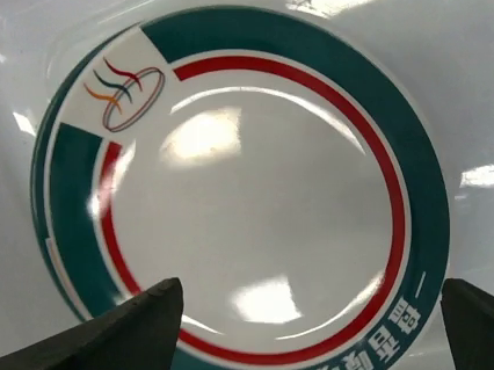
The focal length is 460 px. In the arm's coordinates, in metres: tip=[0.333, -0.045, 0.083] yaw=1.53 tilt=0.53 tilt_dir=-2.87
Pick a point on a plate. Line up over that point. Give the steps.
Plate: at (226, 150)
Where the gripper would land: (342, 209)
Error right in the picture ≈ -0.058 m
Error up in the picture ≈ 0.029 m
Picture right, in the arm's axes = (cos(yaw), sin(yaw)) = (cos(1.53), sin(1.53)) = (0.041, 0.999)
Picture up, in the arm's axes = (-sin(yaw), cos(yaw)) = (-0.999, 0.041)
Move = error right × picture right + error up × picture up = -0.058 × (0.041, 0.999) + 0.029 × (-0.999, 0.041) = (-0.031, -0.057) m
New position = tip + move = (0.333, -0.045) + (-0.031, -0.057) = (0.302, -0.102) m
Distance to move = √((-0.031)² + (-0.057)²) = 0.065 m
Already lined up (within 0.02 m)? 0.065 ≥ 0.02, so no
